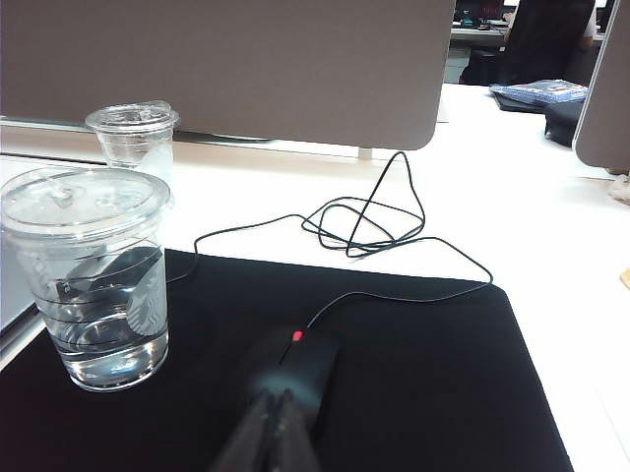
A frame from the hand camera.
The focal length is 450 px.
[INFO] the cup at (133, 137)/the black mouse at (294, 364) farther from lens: The cup.
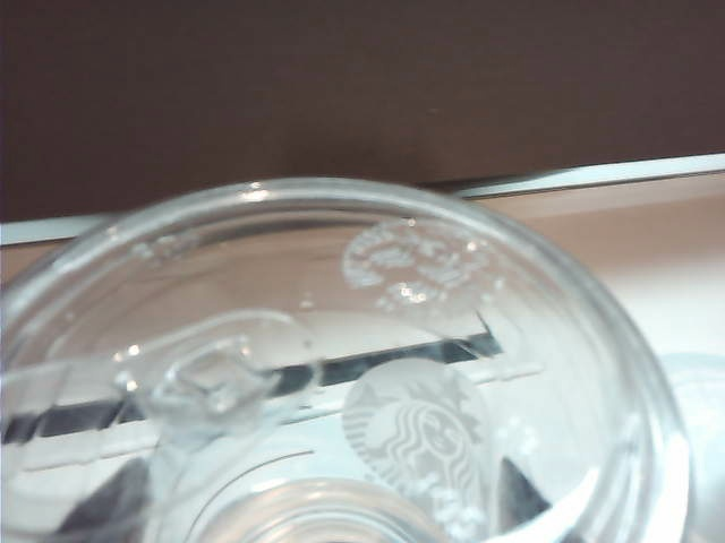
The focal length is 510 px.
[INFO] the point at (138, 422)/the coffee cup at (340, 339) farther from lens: The coffee cup at (340, 339).
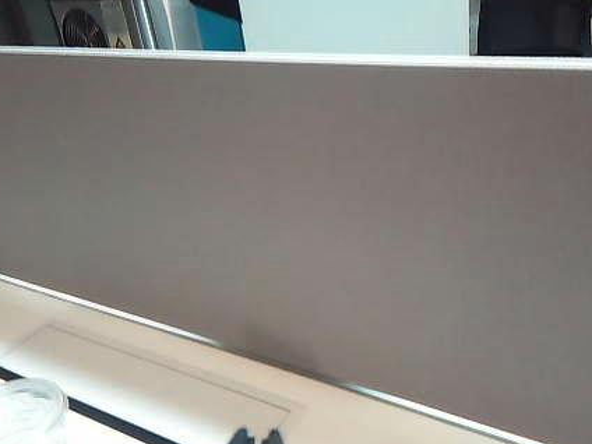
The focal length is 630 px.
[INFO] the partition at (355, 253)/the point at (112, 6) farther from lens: The point at (112, 6).
